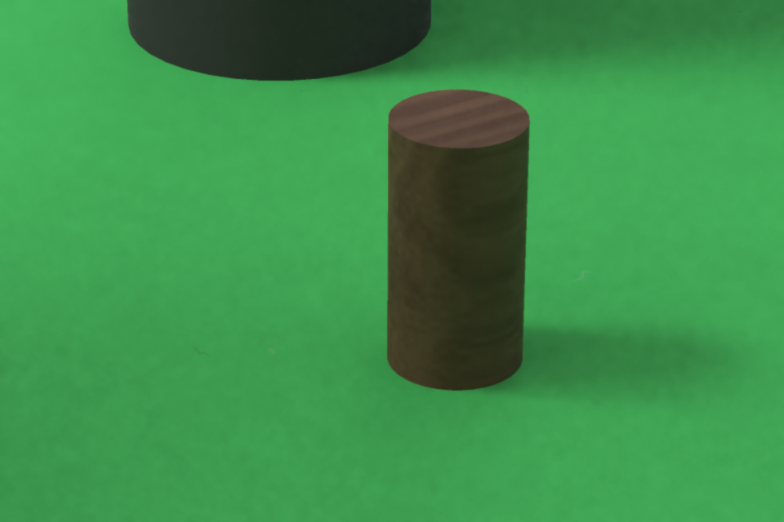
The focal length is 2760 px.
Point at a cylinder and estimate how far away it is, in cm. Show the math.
Position in the image: (456, 238)
Edges: (457, 390), (459, 90)
Apparent span = √((459 − 457)² + (390 − 90)²) = 300 px
Real span ≈ 6.7 cm
Depth = focal length × real span / apparent span = 2760 × 6.7 / 300 = 61.6 cm
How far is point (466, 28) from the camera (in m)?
0.798
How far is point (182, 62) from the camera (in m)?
0.770
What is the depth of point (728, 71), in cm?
77.1
